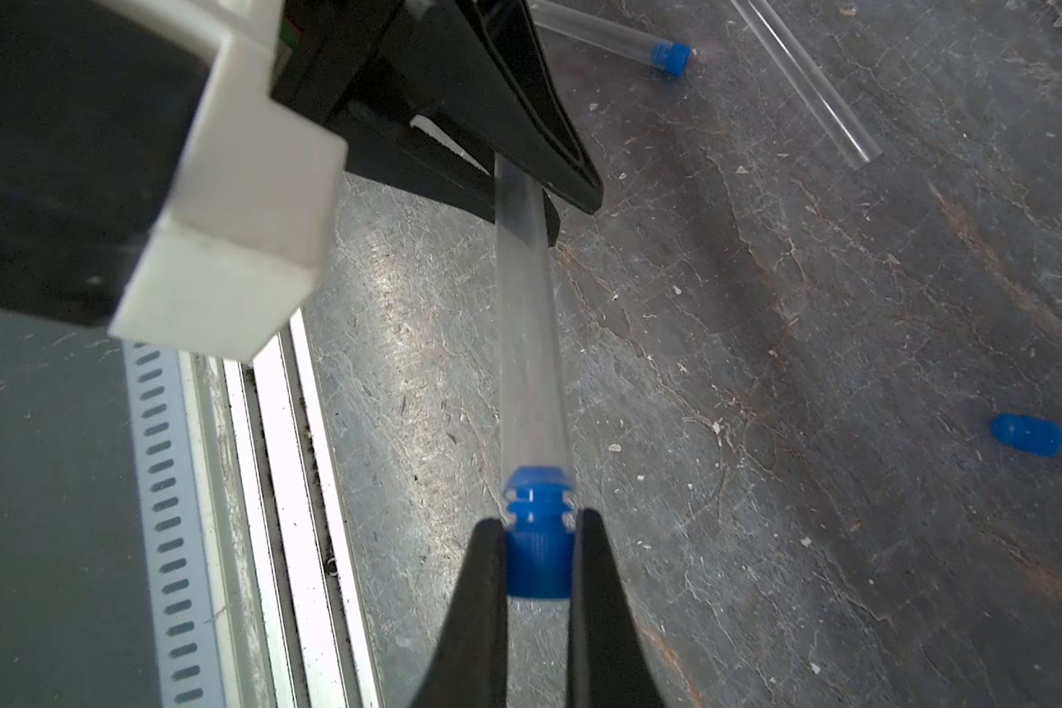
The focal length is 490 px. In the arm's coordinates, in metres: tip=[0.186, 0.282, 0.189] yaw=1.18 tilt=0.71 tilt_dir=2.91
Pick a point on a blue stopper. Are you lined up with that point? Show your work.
Blue stopper: pixel (540, 542)
Spot straight below the gripper: (526, 559)
Offset right in the picture ≈ 0.004 m
Offset up in the picture ≈ 0.005 m
Picture right, in the arm's axes = (cos(yaw), sin(yaw)) = (cos(1.18), sin(1.18)) = (0.381, 0.925)
Picture up, in the arm's axes = (-sin(yaw), cos(yaw)) = (-0.925, 0.381)
Move = offset right × picture right + offset up × picture up = 0.004 × (0.381, 0.925) + 0.005 × (-0.925, 0.381) = (-0.003, 0.006) m
Target = tip + move = (0.186, 0.282) + (-0.003, 0.006) = (0.183, 0.288) m
Distance to move = √((-0.003)² + 0.006²) = 0.007 m
Lined up (within 0.02 m)? 0.007 < 0.02, so yes
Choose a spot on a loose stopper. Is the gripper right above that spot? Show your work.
Loose stopper: pixel (1025, 435)
Spot straight below the gripper: (526, 559)
Offset right in the picture ≈ 0.217 m
Offset up in the picture ≈ 0.017 m
Picture right, in the arm's axes = (cos(yaw), sin(yaw)) = (cos(1.18), sin(1.18)) = (0.381, 0.925)
Picture up, in the arm's axes = (-sin(yaw), cos(yaw)) = (-0.925, 0.381)
Move = offset right × picture right + offset up × picture up = 0.217 × (0.381, 0.925) + 0.017 × (-0.925, 0.381) = (0.067, 0.207) m
Target = tip + move = (0.186, 0.282) + (0.067, 0.207) = (0.253, 0.489) m
Distance to move = √(0.067² + 0.207²) = 0.218 m
Lined up (within 0.02 m)? 0.218 ≥ 0.02, so no
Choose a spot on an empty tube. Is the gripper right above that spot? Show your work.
Empty tube: pixel (793, 61)
Spot straight below the gripper: (526, 559)
Offset right in the picture ≈ 0.137 m
Offset up in the picture ≈ 0.216 m
Picture right, in the arm's axes = (cos(yaw), sin(yaw)) = (cos(1.18), sin(1.18)) = (0.381, 0.925)
Picture up, in the arm's axes = (-sin(yaw), cos(yaw)) = (-0.925, 0.381)
Move = offset right × picture right + offset up × picture up = 0.137 × (0.381, 0.925) + 0.216 × (-0.925, 0.381) = (-0.148, 0.209) m
Target = tip + move = (0.186, 0.282) + (-0.148, 0.209) = (0.038, 0.491) m
Distance to move = √((-0.148)² + 0.209²) = 0.256 m
Lined up (within 0.02 m)? 0.256 ≥ 0.02, so no
